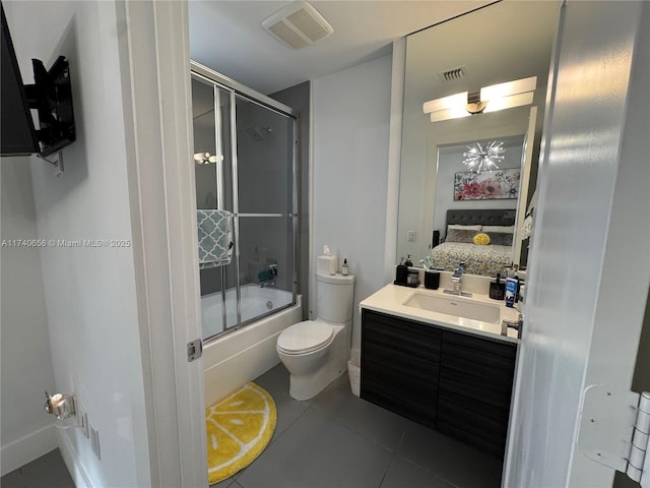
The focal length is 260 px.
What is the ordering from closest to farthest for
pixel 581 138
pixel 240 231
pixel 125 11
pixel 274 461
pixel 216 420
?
pixel 581 138, pixel 125 11, pixel 274 461, pixel 216 420, pixel 240 231

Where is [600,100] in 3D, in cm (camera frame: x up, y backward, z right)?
(20, -36, 38)

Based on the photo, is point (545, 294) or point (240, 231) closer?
point (545, 294)

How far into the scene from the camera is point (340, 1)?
1.41 metres

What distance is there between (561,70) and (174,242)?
1.11 m

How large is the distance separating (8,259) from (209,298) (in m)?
1.17

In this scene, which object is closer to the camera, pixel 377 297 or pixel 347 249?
pixel 377 297

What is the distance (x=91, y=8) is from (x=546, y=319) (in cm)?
133

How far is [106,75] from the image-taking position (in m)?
0.64

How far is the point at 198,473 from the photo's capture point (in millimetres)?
824

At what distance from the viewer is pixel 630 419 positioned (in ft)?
0.99

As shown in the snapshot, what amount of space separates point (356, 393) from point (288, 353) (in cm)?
65

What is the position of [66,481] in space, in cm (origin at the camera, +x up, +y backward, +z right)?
(-119, -131, -130)

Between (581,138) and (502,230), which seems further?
(502,230)

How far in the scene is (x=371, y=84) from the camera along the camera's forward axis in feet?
6.63

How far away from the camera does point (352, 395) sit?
192 cm

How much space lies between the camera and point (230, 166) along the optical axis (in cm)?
211

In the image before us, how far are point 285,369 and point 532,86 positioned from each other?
2.54 metres

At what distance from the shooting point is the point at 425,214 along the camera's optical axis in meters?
1.83

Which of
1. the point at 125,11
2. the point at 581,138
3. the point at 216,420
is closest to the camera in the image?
the point at 581,138

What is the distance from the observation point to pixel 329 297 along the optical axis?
85.2 inches

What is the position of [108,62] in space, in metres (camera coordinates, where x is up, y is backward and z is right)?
(0.43, -0.62, -0.52)

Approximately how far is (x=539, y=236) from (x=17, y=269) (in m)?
2.32
